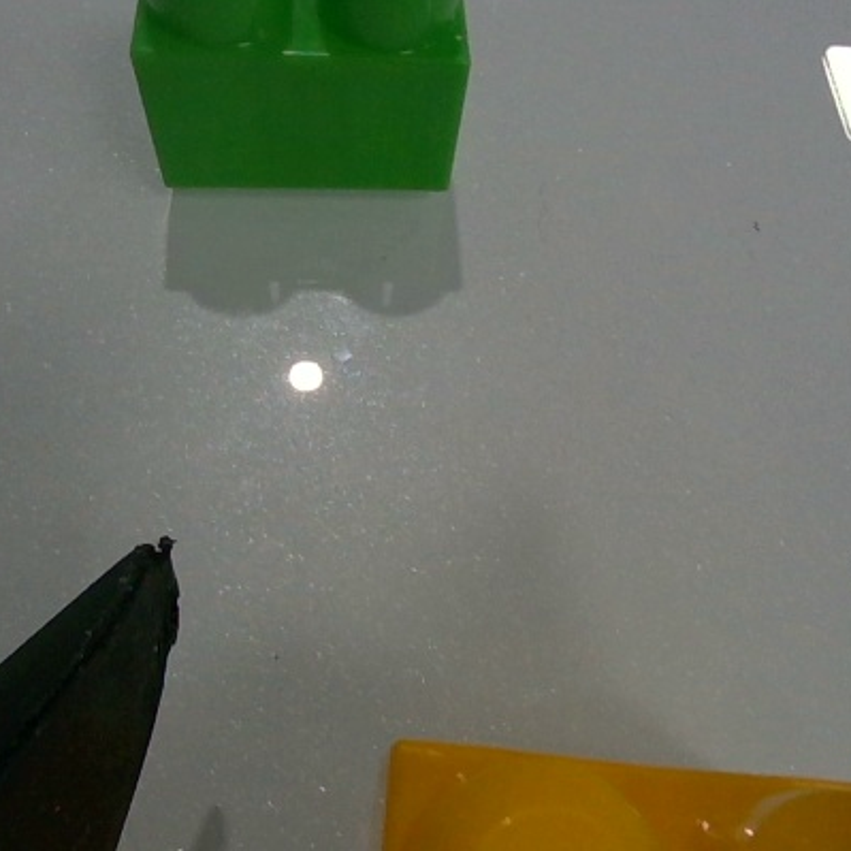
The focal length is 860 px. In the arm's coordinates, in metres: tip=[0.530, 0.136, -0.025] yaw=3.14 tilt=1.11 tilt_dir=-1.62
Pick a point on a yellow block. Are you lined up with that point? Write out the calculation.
Yellow block: pixel (655, 803)
Going straight down, the gripper lands at: (431, 648)
Gap right in the image: about 0.018 m
Gap up in the image: about -0.029 m
Image right, in the arm's axes = (cos(yaw), sin(yaw)) = (cos(3.14), sin(3.14)) = (-1.000, 0.002)
Image up, in the arm's axes = (-sin(yaw), cos(yaw)) = (-0.002, -1.000)
Move = gap right * image right + gap up * image up = 0.018 * (-1.000, 0.002) + (-0.029) * (-0.002, -1.000) = (-0.018, 0.029) m
New position = tip + move = (0.530, 0.136) + (-0.018, 0.029) = (0.512, 0.165) m
Length of the move = sqrt((-0.018)^2 + 0.029^2) = 0.034 m
Lined up (within 0.02 m)? 0.034 >= 0.02, so no
